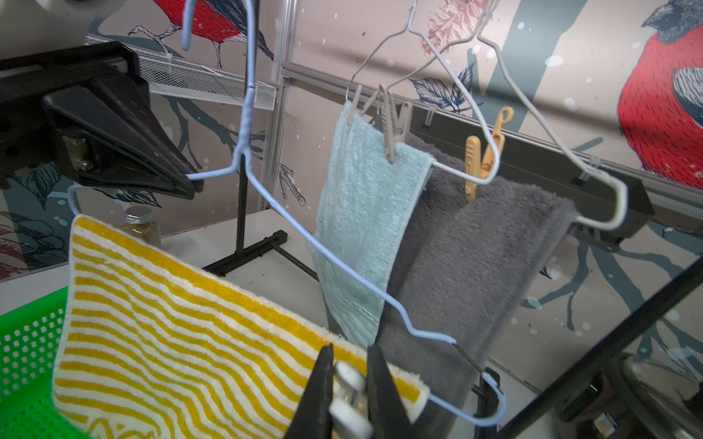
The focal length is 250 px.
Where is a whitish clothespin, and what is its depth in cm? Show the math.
Location: (396, 122)
Endpoints: (382, 124), (410, 121)
Span in pixels = sqrt((410 - 382)^2 + (124 - 121)^2) = 28 px
Physical span: about 3.1 cm
Depth = focal length * physical span / span in pixels = 250 * 3.1 / 28 = 27.7 cm
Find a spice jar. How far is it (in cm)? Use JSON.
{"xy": [140, 226], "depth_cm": 46.5}
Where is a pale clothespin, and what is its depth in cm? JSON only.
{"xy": [472, 168], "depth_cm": 21.5}
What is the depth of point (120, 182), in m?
0.17
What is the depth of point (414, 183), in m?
0.24
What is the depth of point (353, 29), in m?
0.61
